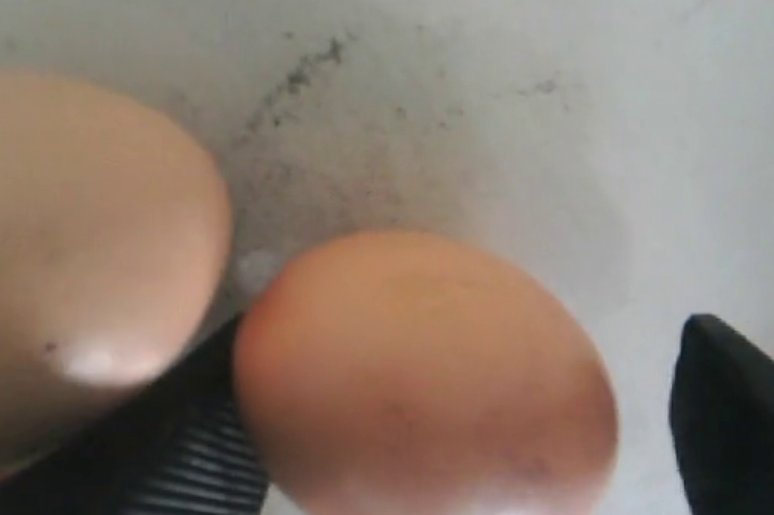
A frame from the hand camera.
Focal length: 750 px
In which direction and by how much should the end effector translate sideways to align with the brown egg located at (428, 407)? Report lengths in m. Leave out the unit. Positive means right.
-0.005
